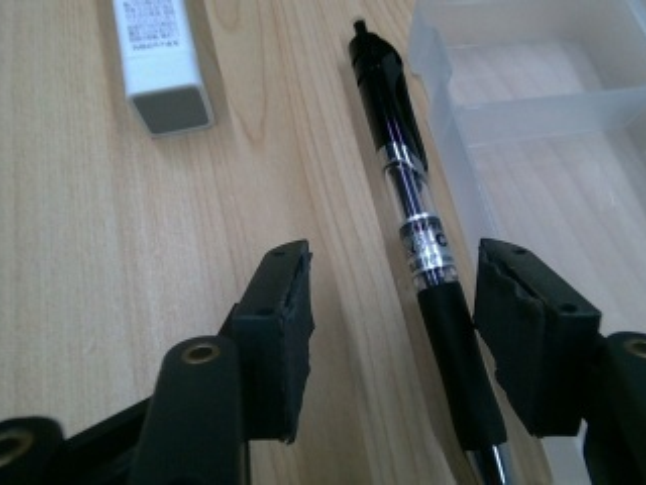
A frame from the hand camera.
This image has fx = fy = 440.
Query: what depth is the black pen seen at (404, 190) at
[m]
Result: 0.112 m.
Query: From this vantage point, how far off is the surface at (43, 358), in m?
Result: 0.110 m.
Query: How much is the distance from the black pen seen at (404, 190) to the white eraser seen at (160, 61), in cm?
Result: 7.3 cm.
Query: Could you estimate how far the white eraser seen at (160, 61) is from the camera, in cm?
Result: 11.9 cm.
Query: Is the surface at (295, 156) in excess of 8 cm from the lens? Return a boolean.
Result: True
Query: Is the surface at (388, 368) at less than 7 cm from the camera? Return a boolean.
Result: False
